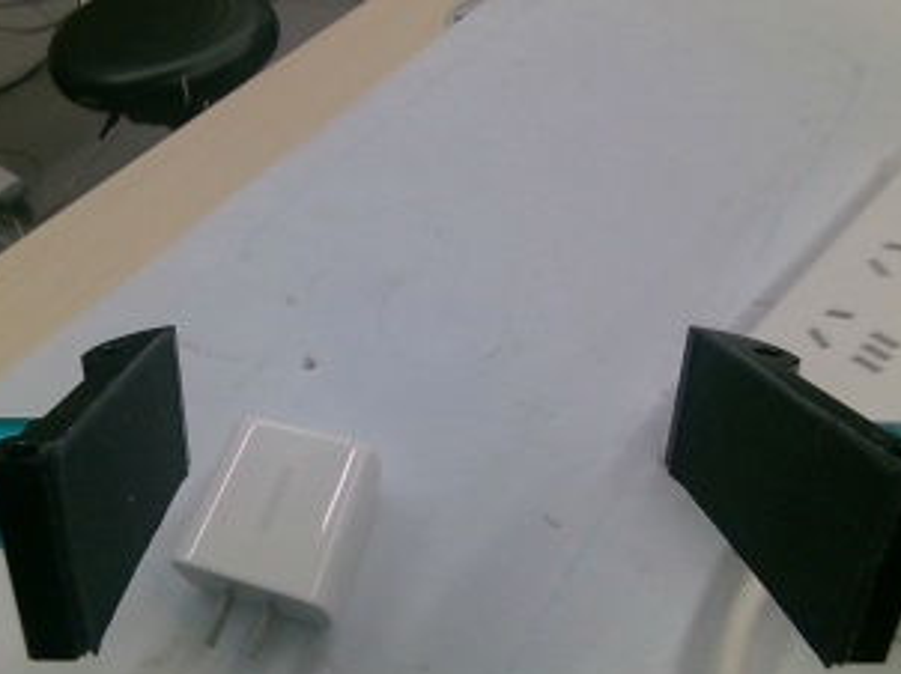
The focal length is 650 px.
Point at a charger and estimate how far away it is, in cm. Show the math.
Position in the image: (275, 535)
Edge pixels: (194, 515), (353, 567)
Span in the image = sqrt((353 - 194)^2 + (567 - 515)^2) = 167 px
Real span: about 4.6 cm
Depth = focal length * real span / span in the image = 650 * 4.6 / 167 = 17.9 cm
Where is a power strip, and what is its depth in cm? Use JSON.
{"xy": [884, 320], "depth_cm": 20.0}
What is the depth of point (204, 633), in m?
0.186
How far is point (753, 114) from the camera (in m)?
0.309
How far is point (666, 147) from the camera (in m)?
0.298
